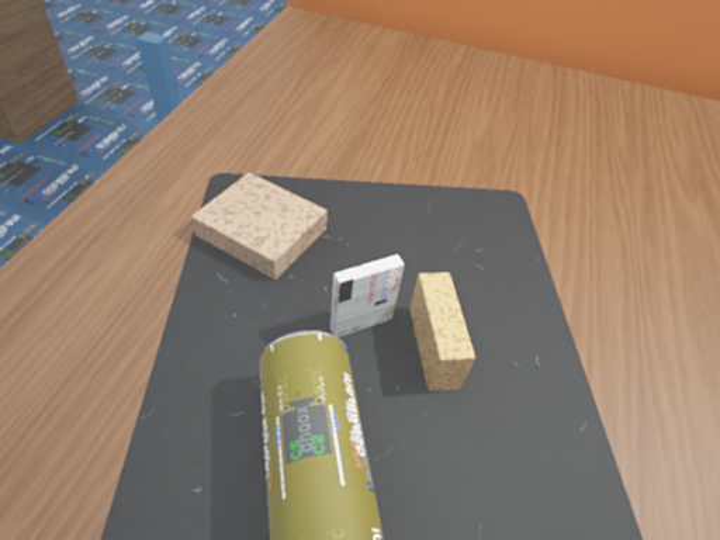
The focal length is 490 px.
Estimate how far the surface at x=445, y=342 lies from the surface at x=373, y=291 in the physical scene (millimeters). 56 millimetres
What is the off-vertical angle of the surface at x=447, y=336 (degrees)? 90 degrees
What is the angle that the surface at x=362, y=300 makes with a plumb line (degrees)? 0 degrees
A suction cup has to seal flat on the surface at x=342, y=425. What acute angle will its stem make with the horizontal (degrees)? 58 degrees
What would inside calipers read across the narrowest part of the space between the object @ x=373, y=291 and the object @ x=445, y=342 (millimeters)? 15 millimetres
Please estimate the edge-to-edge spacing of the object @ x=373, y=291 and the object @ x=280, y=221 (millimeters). 60 millimetres
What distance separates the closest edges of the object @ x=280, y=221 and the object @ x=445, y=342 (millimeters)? 97 millimetres
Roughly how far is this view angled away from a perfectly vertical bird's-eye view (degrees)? 41 degrees
